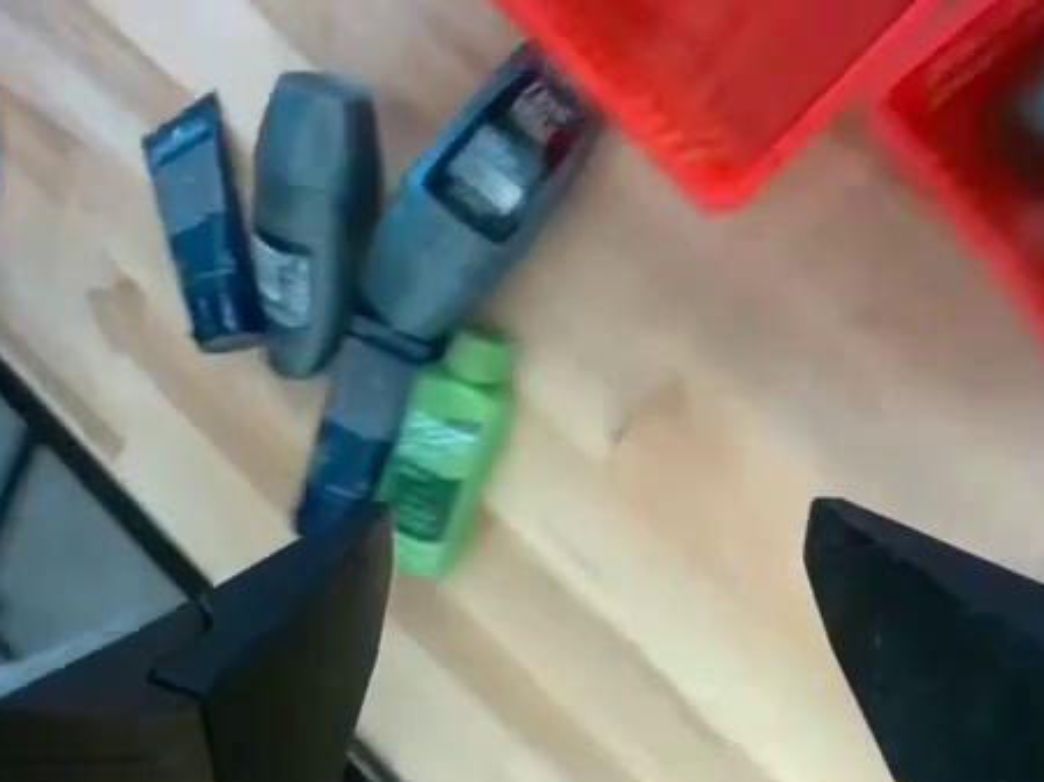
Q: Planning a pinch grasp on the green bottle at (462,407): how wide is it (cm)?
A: 3.5 cm
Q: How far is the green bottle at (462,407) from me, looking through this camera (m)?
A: 0.271 m
